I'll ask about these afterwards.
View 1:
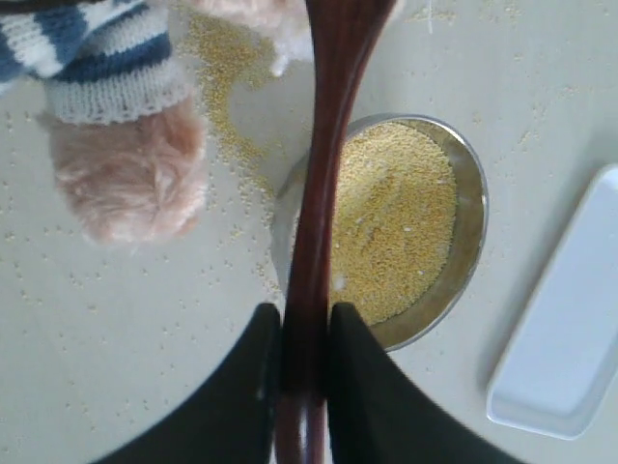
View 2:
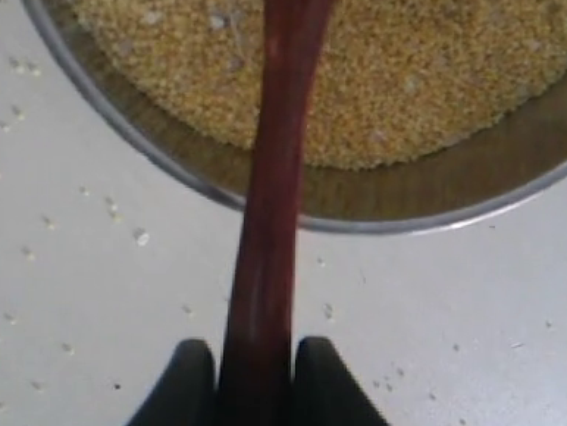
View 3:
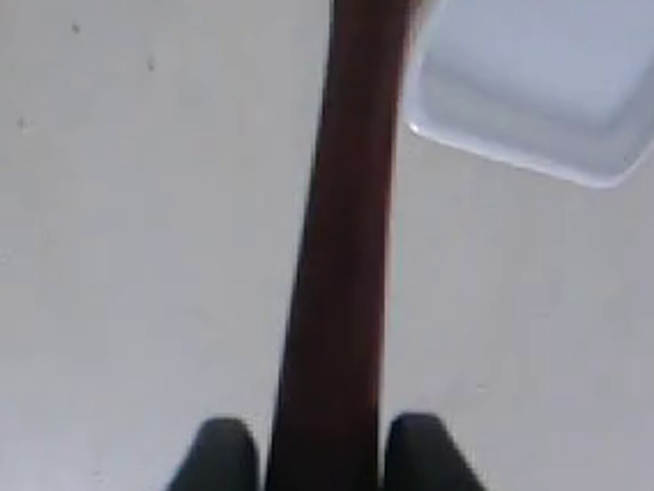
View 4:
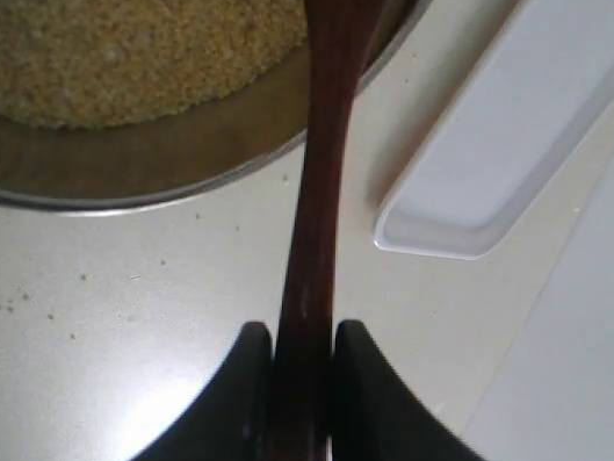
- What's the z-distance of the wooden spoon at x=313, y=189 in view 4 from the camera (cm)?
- Around 11.0 centimeters.
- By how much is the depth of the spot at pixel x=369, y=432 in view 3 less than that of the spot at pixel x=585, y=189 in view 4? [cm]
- 41.6 centimeters.
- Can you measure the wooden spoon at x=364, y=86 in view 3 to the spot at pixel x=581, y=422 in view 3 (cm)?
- Around 52.6 centimeters.
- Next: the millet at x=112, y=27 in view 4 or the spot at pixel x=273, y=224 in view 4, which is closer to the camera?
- The millet at x=112, y=27 in view 4.
